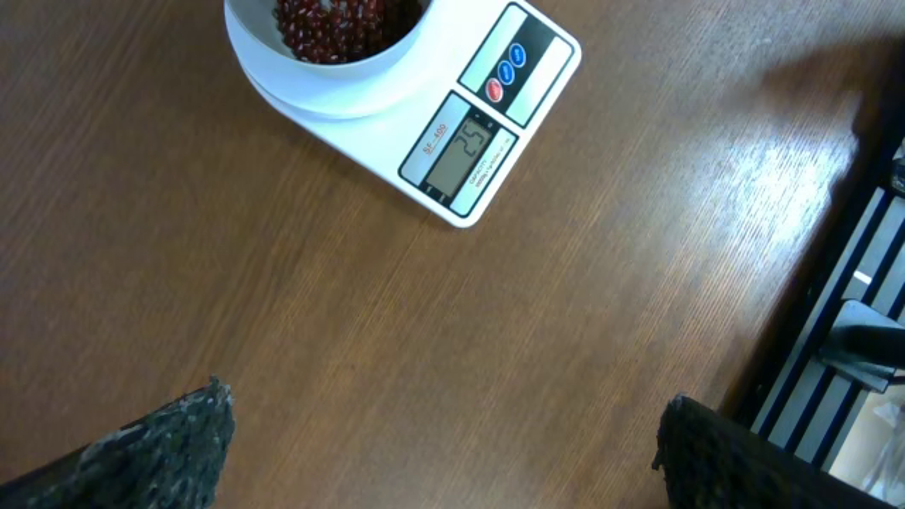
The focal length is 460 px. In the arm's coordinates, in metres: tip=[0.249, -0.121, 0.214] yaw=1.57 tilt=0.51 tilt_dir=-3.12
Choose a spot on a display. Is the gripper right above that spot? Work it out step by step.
Display: pixel (473, 136)
Going straight down, the gripper lands at: (454, 322)
Offset right in the picture ≈ 0.011 m
Offset up in the picture ≈ 0.125 m
Picture right, in the arm's axes = (cos(yaw), sin(yaw)) = (cos(1.57), sin(1.57)) = (0.001, 1.000)
Picture up, in the arm's axes = (-sin(yaw), cos(yaw)) = (-1.000, 0.001)
Move = offset right * picture right + offset up * picture up = 0.011 * (0.001, 1.000) + 0.125 * (-1.000, 0.001) = (-0.125, 0.011) m
Target = tip + move = (0.249, -0.121) + (-0.125, 0.011) = (0.124, -0.110) m
Distance to move = sqrt((-0.125)^2 + 0.011^2) = 0.125 m
Lined up (within 0.02 m)? 0.125 >= 0.02, so no
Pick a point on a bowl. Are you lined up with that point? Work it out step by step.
Bowl: pixel (341, 71)
Going straight down, the gripper lands at: (454, 322)
Offset right in the picture ≈ -0.064 m
Offset up in the picture ≈ 0.143 m
Picture right, in the arm's axes = (cos(yaw), sin(yaw)) = (cos(1.57), sin(1.57)) = (0.001, 1.000)
Picture up, in the arm's axes = (-sin(yaw), cos(yaw)) = (-1.000, 0.001)
Move = offset right * picture right + offset up * picture up = -0.064 * (0.001, 1.000) + 0.143 * (-1.000, 0.001) = (-0.143, -0.064) m
Target = tip + move = (0.249, -0.121) + (-0.143, -0.064) = (0.106, -0.185) m
Distance to move = sqrt((-0.143)^2 + (-0.064)^2) = 0.157 m
Lined up (within 0.02 m)? 0.157 >= 0.02, so no
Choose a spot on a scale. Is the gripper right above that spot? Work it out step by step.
Scale: pixel (431, 120)
Going straight down, the gripper lands at: (454, 322)
Offset right in the picture ≈ -0.016 m
Offset up in the picture ≈ 0.134 m
Picture right, in the arm's axes = (cos(yaw), sin(yaw)) = (cos(1.57), sin(1.57)) = (0.001, 1.000)
Picture up, in the arm's axes = (-sin(yaw), cos(yaw)) = (-1.000, 0.001)
Move = offset right * picture right + offset up * picture up = -0.016 * (0.001, 1.000) + 0.134 * (-1.000, 0.001) = (-0.134, -0.016) m
Target = tip + move = (0.249, -0.121) + (-0.134, -0.016) = (0.115, -0.137) m
Distance to move = sqrt((-0.134)^2 + (-0.016)^2) = 0.135 m
Lined up (within 0.02 m)? 0.135 >= 0.02, so no
